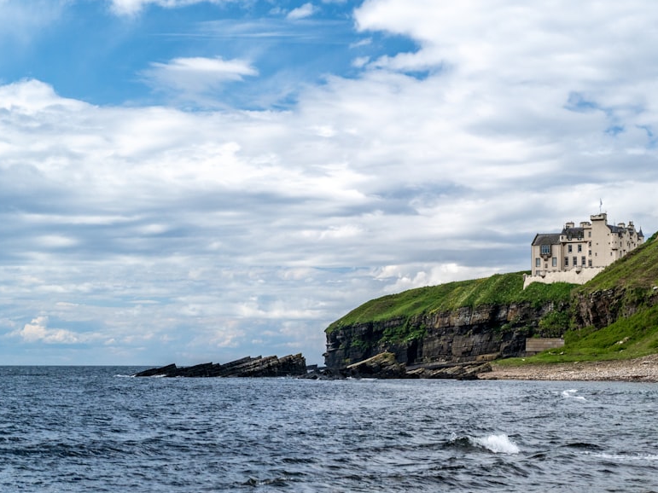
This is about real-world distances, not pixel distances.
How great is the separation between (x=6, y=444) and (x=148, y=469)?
1265 cm

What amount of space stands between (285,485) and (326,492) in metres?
2.02

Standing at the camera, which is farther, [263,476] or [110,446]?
[110,446]

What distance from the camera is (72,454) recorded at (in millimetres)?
35825

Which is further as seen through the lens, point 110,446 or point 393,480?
point 110,446

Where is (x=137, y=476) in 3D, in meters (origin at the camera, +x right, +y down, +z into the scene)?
(-7.27, 8.78, 29.35)

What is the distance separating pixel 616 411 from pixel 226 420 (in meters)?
27.2

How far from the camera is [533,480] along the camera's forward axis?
88.2 ft

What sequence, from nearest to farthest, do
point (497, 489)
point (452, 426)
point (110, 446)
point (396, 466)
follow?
point (497, 489), point (396, 466), point (110, 446), point (452, 426)

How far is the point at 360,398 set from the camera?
74.7 metres

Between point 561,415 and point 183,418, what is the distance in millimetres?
26269

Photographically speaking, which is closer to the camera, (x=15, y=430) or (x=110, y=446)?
(x=110, y=446)

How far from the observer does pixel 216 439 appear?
41.0 metres

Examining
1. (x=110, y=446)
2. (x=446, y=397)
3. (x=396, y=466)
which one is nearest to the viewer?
(x=396, y=466)

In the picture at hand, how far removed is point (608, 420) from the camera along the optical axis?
152 ft

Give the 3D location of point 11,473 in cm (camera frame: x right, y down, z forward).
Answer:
(-1249, 897, 3057)

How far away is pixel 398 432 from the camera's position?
42.6 metres

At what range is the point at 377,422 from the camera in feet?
160

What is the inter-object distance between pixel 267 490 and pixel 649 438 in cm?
2152

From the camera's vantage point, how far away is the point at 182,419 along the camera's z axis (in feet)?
178

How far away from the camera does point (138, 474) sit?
97.6 feet

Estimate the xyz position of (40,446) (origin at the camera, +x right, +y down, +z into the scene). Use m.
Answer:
(-14.33, 9.98, 38.56)

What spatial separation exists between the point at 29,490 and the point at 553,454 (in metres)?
21.1
